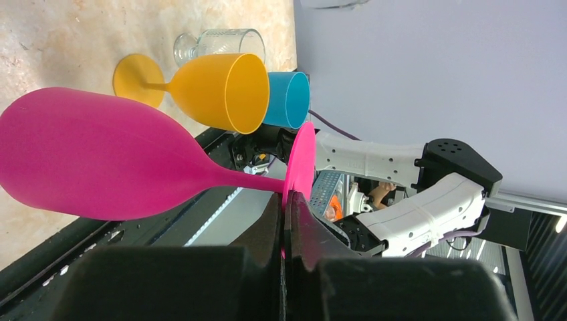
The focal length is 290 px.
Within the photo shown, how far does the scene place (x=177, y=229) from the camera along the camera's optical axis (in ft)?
1.53

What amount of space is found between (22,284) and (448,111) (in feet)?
2.81

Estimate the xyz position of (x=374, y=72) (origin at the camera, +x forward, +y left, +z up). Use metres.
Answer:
(0.772, -0.232, 0.236)

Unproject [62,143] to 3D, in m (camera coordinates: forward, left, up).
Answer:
(0.149, 0.118, 0.009)

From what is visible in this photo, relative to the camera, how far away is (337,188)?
1066 millimetres

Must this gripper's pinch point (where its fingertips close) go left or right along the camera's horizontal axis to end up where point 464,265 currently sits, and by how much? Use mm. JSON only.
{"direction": "right", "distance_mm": 20}

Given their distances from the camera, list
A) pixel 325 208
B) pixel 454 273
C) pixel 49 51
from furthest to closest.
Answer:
1. pixel 325 208
2. pixel 49 51
3. pixel 454 273

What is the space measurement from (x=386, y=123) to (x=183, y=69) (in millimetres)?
661

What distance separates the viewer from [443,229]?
36.7cm

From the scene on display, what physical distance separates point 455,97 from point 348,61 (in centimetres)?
28.7

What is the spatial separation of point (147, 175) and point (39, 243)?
24.2cm

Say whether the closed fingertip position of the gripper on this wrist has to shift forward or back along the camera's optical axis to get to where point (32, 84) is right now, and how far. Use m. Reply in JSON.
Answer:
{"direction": "forward", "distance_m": 0.118}

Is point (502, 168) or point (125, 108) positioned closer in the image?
point (125, 108)

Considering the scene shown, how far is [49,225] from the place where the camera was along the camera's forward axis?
0.30 meters

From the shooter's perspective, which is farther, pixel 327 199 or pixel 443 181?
pixel 327 199

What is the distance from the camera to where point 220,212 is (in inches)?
22.47

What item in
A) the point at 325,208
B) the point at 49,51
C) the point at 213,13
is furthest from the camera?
the point at 325,208

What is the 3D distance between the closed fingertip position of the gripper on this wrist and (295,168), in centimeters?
1.6

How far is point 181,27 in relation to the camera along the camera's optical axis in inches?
16.18

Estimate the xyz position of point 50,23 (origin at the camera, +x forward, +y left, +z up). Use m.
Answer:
(0.271, 0.226, 0.130)

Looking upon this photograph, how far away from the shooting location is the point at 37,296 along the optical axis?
30.0 centimetres

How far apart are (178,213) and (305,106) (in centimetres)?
26.7

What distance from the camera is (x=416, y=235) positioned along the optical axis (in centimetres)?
34.5

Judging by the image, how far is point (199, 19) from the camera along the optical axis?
44.0 centimetres

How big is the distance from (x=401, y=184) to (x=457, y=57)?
0.39 m

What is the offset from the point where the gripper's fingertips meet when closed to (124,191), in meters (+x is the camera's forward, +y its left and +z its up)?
(0.006, 0.088, 0.003)
